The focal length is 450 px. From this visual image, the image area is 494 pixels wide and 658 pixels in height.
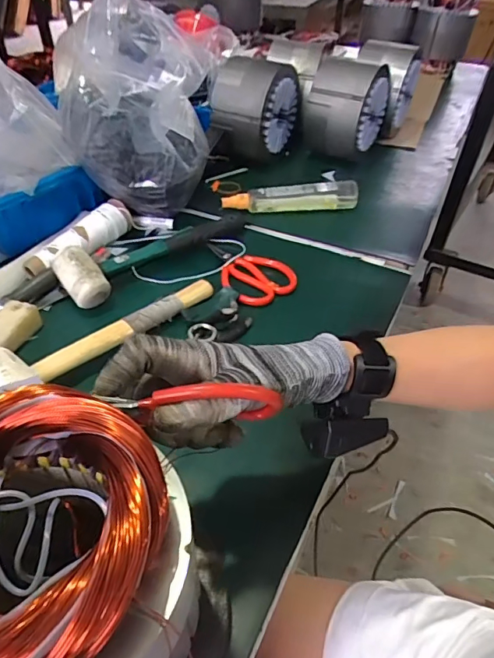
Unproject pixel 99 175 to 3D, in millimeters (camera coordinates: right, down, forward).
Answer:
(-201, -203, 638)

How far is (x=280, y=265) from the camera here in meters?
0.640

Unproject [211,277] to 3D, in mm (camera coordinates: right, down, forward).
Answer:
(-48, -64, 613)

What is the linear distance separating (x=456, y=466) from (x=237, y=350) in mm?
1094

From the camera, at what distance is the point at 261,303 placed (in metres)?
0.586

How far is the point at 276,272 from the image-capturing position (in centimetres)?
63.1

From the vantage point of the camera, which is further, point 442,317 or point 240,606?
point 442,317

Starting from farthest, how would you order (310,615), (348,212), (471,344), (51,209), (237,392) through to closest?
(348,212)
(51,209)
(310,615)
(471,344)
(237,392)

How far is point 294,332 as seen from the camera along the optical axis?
1.869ft

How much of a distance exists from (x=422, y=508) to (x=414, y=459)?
0.413ft

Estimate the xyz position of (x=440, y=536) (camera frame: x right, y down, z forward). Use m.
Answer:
(0.477, 0.515, 1.083)

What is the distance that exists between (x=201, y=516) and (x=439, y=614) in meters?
0.287

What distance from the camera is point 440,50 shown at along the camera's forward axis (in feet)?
4.361

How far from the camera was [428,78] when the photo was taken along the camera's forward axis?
1.290 metres

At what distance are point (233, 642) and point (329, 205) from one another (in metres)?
0.630

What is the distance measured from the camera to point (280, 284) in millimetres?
606

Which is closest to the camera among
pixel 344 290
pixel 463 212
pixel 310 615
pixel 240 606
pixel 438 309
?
pixel 240 606

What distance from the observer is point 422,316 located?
1679mm

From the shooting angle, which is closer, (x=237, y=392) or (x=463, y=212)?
(x=237, y=392)

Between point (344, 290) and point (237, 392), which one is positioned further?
point (344, 290)

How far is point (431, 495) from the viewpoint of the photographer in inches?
45.36

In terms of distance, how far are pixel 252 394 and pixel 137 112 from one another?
1.363 ft

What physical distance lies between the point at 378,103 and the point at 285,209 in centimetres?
29.5
